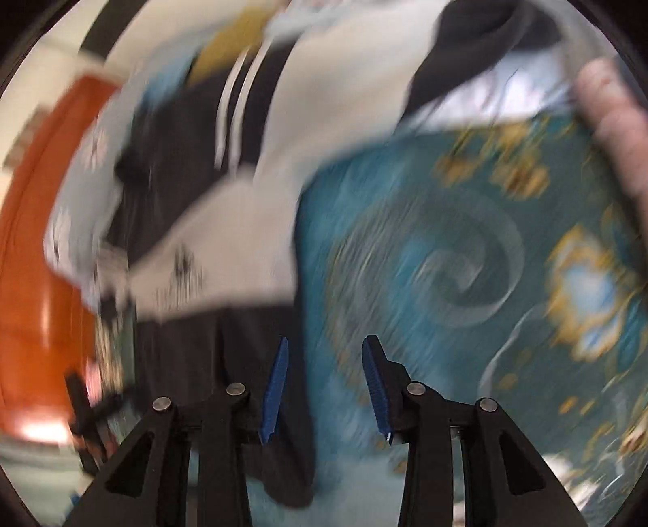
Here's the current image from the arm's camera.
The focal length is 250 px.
Pixel (183,375) has a depth from the camera of 266 mm.
The camera is separated from pixel (496,361) by 129 mm.
The depth of pixel (367,234) is 186 mm.
